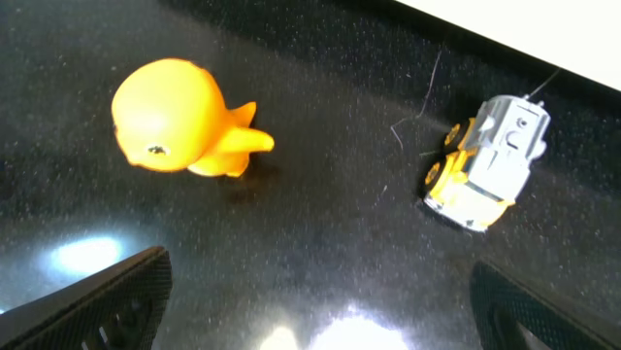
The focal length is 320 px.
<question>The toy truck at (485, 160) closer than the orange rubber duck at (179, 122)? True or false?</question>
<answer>false</answer>
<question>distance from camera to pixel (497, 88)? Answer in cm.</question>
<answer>31.5 centimeters, roughly.</answer>
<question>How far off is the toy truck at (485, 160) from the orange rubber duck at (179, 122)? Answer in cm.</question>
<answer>About 21.3 centimeters.</answer>
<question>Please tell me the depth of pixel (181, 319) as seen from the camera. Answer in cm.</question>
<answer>Roughly 27.6 centimeters from the viewpoint.</answer>
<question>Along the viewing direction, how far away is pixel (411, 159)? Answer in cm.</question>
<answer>Around 30.2 centimeters.</answer>
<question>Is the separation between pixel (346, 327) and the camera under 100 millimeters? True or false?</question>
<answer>false</answer>
